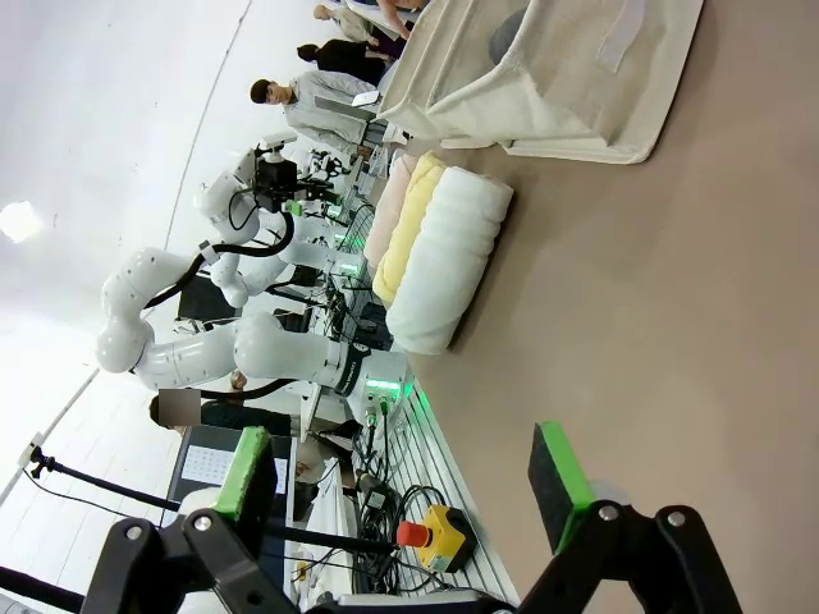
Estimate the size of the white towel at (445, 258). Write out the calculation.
Real size ≈ 20.8 cm
Edge pixels: (403, 348), (483, 177)
Size in pixels = √((483 − 403)² + (348 − 177)²) = 189 px
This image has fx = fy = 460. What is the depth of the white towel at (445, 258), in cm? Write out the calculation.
Distance from the camera = focal length × real size / size in pixels = 460 × 20.8 / 189 = 50.6 cm
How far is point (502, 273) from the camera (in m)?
0.480
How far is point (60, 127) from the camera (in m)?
3.601
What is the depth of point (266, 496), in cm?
13.7
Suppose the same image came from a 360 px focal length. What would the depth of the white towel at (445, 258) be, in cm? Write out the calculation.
Distance from the camera = focal length × real size / size in pixels = 360 × 20.8 / 189 = 39.6 cm
